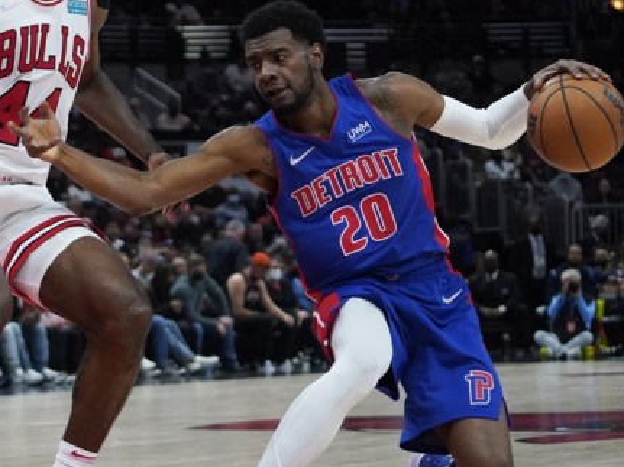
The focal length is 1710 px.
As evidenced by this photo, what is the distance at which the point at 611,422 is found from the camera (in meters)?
9.34

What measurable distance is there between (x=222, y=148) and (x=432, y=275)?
736 millimetres

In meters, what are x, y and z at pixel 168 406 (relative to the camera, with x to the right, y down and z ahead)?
(-1.03, 1.25, 12.27)

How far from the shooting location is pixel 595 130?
17.3 ft

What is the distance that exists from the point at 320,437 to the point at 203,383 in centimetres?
1097

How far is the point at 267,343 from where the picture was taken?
1807cm

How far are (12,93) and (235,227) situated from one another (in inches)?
527

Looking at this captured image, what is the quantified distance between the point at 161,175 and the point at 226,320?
41.7 ft

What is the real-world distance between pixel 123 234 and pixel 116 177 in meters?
14.2

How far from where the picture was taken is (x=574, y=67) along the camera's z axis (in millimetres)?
5281

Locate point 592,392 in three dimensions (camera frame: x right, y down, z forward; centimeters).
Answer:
(200, 114, 1231)

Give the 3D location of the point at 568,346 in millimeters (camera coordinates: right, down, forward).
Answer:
(2845, 1255, 19136)

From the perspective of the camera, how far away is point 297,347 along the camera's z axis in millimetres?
18994

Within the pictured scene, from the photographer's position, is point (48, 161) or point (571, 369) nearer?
point (48, 161)

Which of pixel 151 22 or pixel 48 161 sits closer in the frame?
pixel 48 161

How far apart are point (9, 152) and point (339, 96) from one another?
3.35 feet

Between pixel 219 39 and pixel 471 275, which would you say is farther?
pixel 219 39

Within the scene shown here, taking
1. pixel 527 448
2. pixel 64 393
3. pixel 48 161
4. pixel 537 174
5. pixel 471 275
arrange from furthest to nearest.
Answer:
pixel 537 174, pixel 471 275, pixel 64 393, pixel 527 448, pixel 48 161

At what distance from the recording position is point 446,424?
496 centimetres

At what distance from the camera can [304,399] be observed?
4757mm

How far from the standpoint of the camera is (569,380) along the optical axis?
552 inches

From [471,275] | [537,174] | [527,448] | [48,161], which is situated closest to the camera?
[48,161]

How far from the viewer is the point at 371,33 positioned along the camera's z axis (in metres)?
28.0
